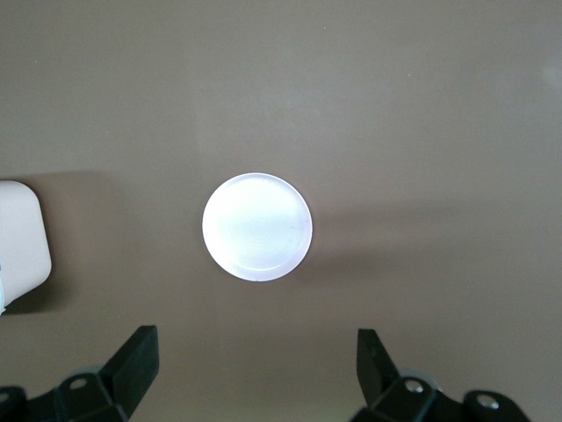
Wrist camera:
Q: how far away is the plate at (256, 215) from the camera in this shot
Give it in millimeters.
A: 579 mm
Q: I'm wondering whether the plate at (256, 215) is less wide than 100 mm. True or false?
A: false
